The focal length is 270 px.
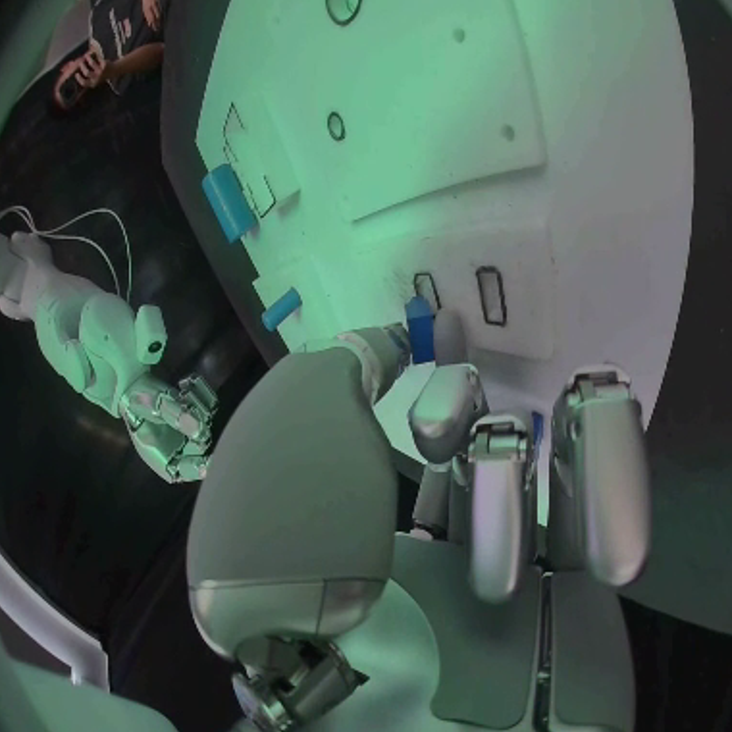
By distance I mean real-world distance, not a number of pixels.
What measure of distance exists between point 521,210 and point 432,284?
5.3cm

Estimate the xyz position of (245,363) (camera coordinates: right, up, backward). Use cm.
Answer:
(-60.3, 1.7, -124.8)

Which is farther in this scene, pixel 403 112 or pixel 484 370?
pixel 484 370

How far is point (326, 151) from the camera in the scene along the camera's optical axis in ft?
0.41

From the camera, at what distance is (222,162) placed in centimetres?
22.5

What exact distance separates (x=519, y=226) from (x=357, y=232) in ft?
0.33

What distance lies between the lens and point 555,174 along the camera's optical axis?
6.6 centimetres

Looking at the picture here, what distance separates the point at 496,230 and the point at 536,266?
2.0 centimetres

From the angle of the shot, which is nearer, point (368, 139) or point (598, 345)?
point (598, 345)

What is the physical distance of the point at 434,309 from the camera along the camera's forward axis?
137mm

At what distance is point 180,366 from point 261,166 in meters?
1.15

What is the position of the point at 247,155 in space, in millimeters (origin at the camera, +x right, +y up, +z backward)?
(-89, 122, -161)

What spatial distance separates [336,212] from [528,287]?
0.12 metres

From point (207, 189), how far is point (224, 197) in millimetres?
22

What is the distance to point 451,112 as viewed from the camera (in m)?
0.07

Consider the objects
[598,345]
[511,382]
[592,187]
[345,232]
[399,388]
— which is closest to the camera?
[592,187]

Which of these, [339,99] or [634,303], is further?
[339,99]

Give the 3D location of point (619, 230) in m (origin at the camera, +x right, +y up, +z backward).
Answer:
(0.085, 0.040, -0.058)

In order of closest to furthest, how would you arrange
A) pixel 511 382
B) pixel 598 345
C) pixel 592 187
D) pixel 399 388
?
pixel 592 187
pixel 598 345
pixel 511 382
pixel 399 388

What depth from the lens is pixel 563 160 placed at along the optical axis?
62mm

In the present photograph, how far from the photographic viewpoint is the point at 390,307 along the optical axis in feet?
0.55

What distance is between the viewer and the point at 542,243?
0.263ft

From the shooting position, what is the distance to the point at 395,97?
0.277 feet
